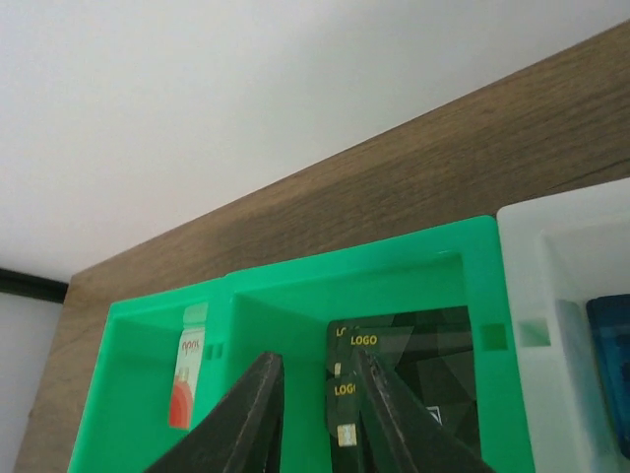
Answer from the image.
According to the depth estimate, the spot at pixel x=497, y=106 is 21.1 centimeters from the camera.
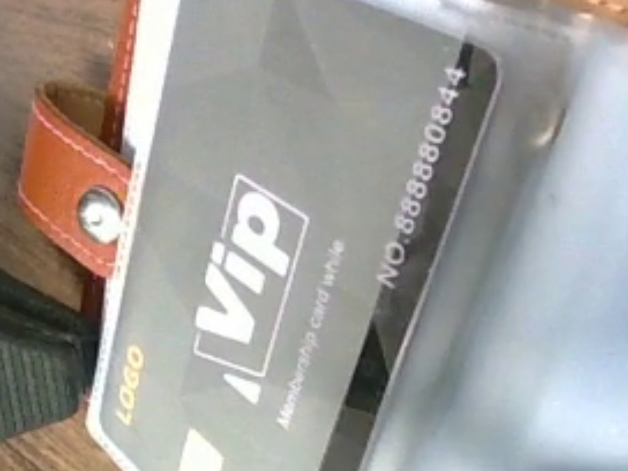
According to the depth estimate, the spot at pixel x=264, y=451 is 12.8 centimeters from the camera.
